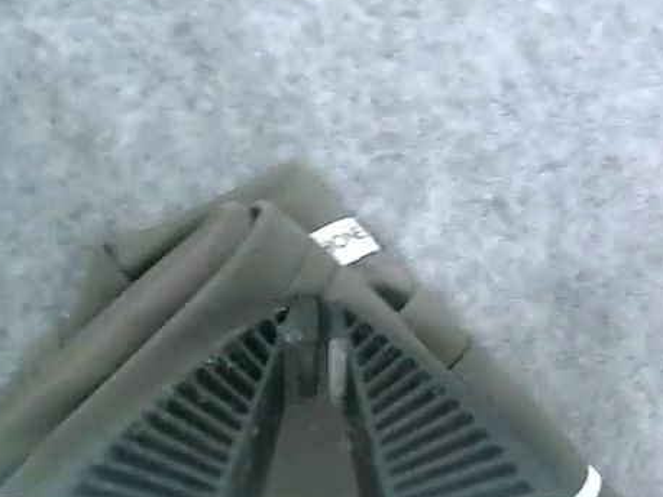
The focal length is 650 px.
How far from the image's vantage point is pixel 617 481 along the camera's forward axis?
171 millimetres

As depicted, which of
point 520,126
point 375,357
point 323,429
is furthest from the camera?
point 520,126

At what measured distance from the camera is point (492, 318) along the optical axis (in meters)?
0.166

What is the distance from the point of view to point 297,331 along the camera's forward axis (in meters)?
0.123

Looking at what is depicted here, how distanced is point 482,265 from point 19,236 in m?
0.109

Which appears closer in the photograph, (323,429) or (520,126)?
(323,429)

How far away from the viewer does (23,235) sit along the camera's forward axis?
0.148 m

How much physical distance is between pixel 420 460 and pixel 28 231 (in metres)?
0.103

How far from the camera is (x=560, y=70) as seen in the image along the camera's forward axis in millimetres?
170

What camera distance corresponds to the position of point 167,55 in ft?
0.501

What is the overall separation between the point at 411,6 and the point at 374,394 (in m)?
0.103

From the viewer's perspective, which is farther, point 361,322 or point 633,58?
point 633,58

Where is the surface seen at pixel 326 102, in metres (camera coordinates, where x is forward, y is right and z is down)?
(0.159, -0.001, -0.036)

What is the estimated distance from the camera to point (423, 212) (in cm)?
16.3

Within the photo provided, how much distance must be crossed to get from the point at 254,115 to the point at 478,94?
5.8cm

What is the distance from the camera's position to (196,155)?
0.503ft

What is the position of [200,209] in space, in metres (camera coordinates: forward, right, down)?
(0.152, -0.030, -0.009)
